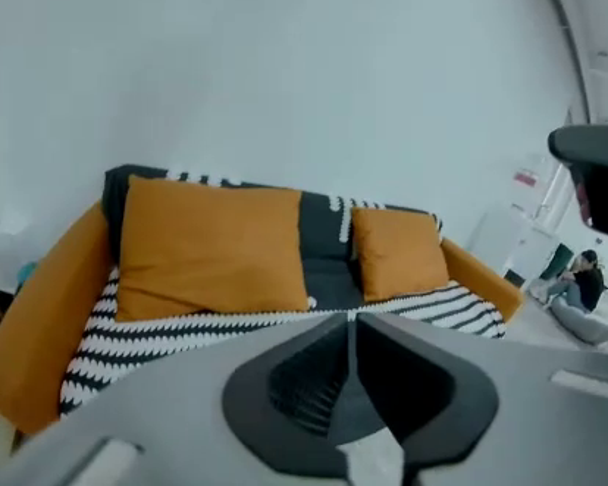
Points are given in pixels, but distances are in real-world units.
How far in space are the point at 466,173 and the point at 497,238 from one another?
2.210ft

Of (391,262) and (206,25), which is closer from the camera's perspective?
(206,25)

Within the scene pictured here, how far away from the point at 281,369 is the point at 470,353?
64mm

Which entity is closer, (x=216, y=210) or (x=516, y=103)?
(x=216, y=210)

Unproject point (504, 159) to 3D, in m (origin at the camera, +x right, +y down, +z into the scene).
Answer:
(1.507, -0.603, 1.182)

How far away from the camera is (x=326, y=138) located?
2.605 ft

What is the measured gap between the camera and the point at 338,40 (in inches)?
23.16

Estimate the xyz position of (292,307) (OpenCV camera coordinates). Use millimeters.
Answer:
(-37, 200, 698)

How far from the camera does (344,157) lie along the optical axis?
0.858 m

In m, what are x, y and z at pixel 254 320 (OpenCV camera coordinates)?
(-0.143, 0.222, 0.643)

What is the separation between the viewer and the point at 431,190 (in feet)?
3.628

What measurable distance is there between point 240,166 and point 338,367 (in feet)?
2.567

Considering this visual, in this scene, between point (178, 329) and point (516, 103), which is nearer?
point (178, 329)

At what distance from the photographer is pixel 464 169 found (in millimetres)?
1104

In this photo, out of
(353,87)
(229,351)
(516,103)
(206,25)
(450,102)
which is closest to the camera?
(229,351)

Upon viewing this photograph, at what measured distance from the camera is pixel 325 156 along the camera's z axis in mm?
834

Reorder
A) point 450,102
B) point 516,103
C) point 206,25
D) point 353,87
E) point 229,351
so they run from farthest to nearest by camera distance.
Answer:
point 516,103, point 450,102, point 353,87, point 206,25, point 229,351

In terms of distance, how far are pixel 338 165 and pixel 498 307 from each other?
3.517 ft

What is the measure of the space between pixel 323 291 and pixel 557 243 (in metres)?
2.858

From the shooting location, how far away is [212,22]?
1.558 ft

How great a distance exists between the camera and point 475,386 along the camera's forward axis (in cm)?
4.6

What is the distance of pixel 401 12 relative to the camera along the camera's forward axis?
0.544m

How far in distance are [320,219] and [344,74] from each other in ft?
1.888
